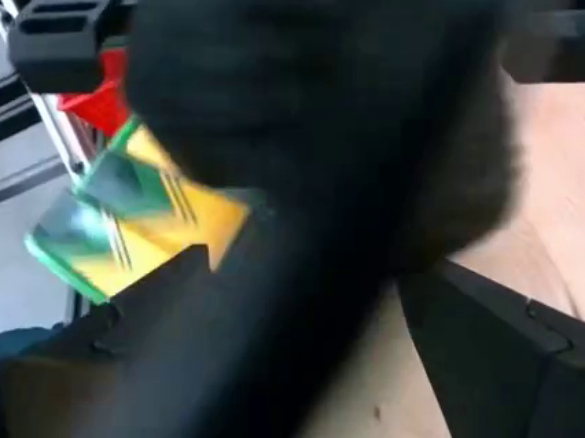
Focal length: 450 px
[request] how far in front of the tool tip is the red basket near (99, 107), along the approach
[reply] About 8.3 inches.
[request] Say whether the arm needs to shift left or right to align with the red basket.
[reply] Left.
